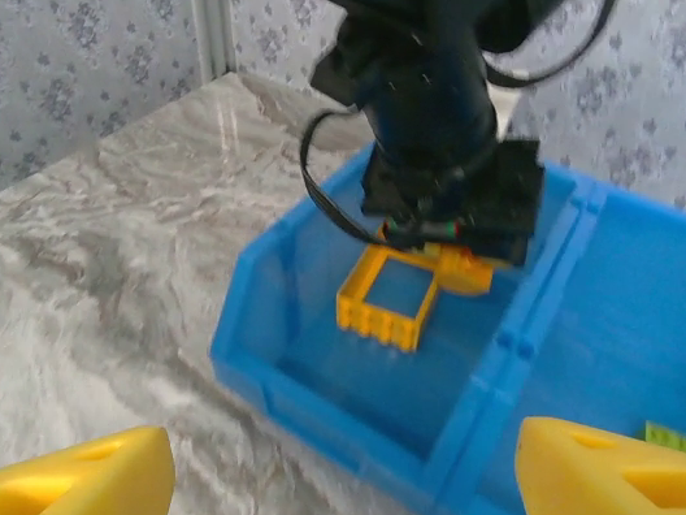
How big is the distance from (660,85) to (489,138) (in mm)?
322

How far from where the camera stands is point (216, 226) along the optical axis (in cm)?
46.7

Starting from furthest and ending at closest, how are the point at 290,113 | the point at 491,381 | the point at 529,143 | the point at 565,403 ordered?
the point at 290,113
the point at 565,403
the point at 529,143
the point at 491,381

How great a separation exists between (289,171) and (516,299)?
0.322 meters

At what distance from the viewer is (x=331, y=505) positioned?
0.980ft

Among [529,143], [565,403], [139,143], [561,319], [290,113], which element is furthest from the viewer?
[290,113]

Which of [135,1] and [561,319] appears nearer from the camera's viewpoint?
[561,319]

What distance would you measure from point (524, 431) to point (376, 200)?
0.700 feet

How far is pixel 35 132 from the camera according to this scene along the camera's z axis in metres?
0.554

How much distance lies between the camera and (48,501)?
71 mm

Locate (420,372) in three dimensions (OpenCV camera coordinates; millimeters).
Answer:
(55, 82, 362)

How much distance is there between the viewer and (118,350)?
1.201ft

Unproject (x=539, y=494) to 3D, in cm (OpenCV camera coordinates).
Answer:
(3.3, 4.0, 8.6)

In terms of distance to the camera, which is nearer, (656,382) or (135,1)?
(656,382)

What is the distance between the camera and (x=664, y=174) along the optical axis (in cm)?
49.6

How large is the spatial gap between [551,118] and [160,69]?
0.488 metres

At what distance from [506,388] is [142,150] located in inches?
18.33

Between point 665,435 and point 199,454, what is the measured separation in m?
0.293

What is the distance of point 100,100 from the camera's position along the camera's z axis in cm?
60.4

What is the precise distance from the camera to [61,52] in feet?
1.770

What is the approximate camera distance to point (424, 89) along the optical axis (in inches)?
7.77

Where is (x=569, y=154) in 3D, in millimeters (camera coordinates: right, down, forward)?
(240, -110, 536)
